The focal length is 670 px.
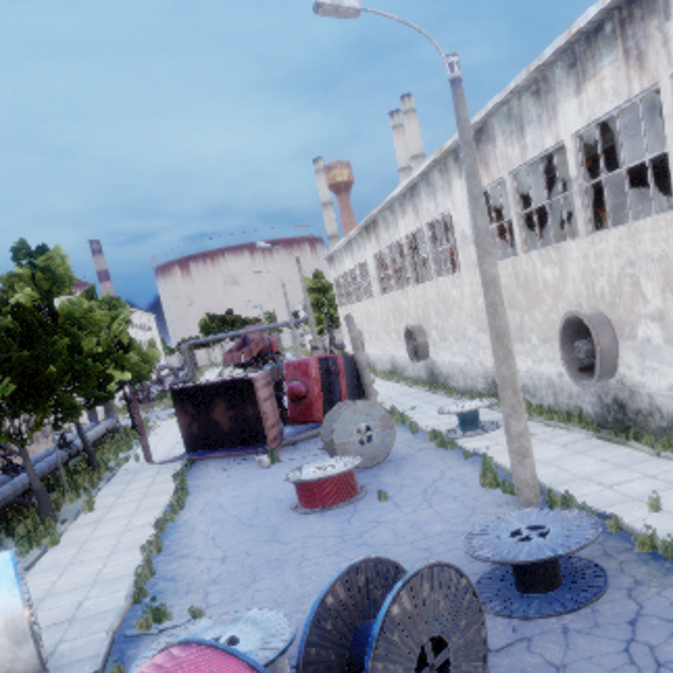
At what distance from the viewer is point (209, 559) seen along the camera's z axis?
47.9ft

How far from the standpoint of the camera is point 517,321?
2299 centimetres

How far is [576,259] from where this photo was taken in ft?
60.2

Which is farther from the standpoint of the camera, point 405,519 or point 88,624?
point 405,519

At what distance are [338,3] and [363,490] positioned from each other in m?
10.9

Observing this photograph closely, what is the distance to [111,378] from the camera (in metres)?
29.3

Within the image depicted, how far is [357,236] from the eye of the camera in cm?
4695

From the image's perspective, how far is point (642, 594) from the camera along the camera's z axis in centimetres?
860

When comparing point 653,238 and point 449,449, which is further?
point 449,449

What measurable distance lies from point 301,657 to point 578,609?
4.54 metres

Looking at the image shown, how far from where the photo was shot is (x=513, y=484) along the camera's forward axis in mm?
14106

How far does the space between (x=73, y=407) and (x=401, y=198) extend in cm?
1936

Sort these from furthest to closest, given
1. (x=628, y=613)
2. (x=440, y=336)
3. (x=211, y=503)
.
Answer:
(x=440, y=336) → (x=211, y=503) → (x=628, y=613)

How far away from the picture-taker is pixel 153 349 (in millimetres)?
43012

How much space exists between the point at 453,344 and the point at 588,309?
41.6 feet

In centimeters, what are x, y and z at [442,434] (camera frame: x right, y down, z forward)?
(357, 331, 2145)

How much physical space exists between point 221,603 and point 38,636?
2938mm

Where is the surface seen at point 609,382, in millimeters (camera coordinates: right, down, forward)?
(7545, 1315, 17628)

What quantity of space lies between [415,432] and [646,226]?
37.1 ft

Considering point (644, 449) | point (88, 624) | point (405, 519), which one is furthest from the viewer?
point (644, 449)

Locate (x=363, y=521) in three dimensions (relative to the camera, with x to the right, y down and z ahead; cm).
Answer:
(66, 428, 1477)

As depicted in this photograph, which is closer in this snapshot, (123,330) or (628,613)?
(628,613)

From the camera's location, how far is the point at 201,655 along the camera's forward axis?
18.2ft
